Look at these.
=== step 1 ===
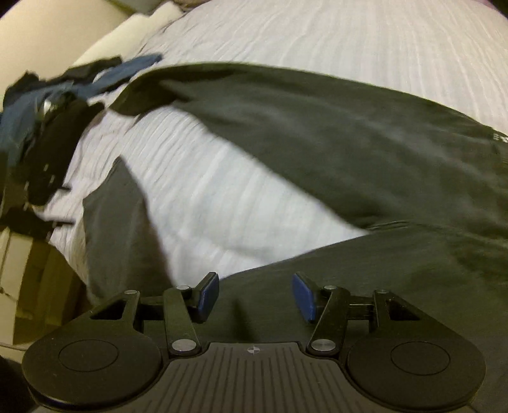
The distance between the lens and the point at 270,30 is 47.5 cm.
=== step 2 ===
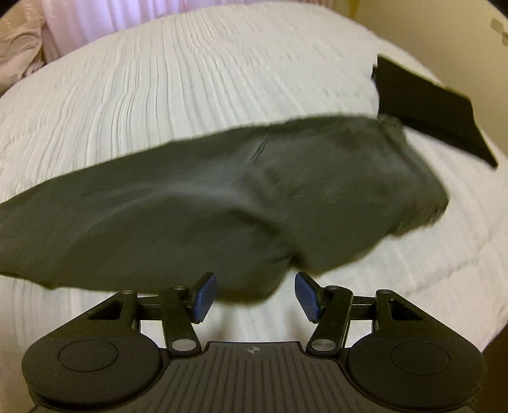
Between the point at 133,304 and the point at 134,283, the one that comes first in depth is the point at 133,304.
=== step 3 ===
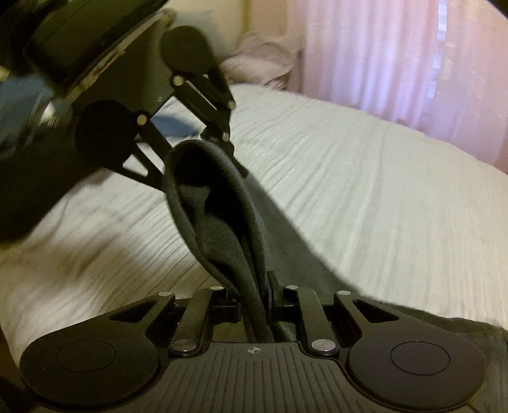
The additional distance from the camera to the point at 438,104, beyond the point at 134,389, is 96.0 cm.
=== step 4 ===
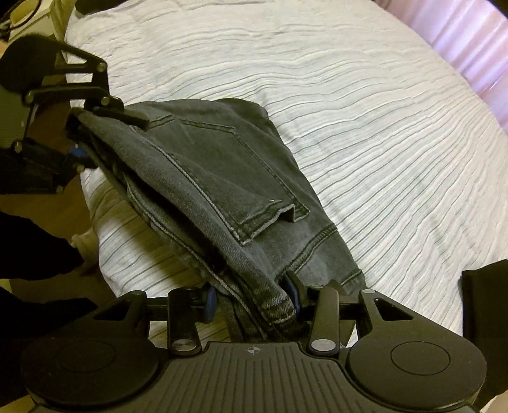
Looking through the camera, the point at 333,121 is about 40.5 cm away.
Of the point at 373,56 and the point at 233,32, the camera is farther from the point at 373,56.
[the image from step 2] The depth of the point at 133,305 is 7.7 cm.
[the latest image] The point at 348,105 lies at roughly 42.8 cm from the camera.
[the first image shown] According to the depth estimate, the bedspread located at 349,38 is 36.3 cm from the camera.
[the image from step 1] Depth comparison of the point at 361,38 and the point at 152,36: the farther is the point at 152,36.
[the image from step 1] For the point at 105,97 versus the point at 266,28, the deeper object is the point at 105,97.
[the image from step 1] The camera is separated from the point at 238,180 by 30.2 cm.
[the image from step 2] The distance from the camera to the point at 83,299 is 21.0 cm.
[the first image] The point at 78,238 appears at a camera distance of 43.8 cm.
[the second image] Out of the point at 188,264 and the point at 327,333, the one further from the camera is the point at 188,264.
